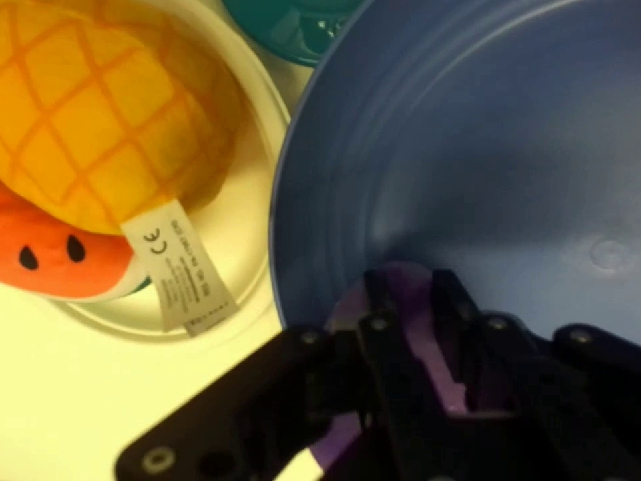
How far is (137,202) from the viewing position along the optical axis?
164 mm

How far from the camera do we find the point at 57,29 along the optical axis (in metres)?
0.15

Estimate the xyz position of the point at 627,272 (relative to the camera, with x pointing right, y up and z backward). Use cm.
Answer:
(11.9, -1.3, -19.1)

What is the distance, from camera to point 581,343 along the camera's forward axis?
0.12 m

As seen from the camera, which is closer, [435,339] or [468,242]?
[435,339]

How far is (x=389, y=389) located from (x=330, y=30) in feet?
0.48

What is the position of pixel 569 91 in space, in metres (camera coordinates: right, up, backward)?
(0.089, 0.053, -0.175)

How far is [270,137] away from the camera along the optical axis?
0.681 ft

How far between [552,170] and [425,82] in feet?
0.19

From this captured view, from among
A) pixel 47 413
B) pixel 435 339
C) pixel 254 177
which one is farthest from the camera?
pixel 47 413

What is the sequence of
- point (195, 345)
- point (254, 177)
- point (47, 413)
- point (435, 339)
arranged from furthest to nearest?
point (47, 413), point (195, 345), point (254, 177), point (435, 339)

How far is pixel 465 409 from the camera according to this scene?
13.3 centimetres

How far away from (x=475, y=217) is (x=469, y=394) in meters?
0.08

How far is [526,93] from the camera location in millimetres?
179

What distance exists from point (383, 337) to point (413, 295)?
0.04 meters

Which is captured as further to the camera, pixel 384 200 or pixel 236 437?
pixel 384 200

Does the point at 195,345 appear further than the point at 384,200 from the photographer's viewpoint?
Yes

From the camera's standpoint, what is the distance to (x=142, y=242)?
16.7 cm

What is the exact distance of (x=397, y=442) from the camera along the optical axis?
0.256 feet

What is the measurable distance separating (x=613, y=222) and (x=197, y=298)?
158 mm

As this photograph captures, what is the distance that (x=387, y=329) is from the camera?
12.5 centimetres

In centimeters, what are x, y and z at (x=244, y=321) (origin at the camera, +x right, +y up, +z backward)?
(-3.9, -4.2, -25.1)

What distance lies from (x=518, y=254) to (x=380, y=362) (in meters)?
0.12
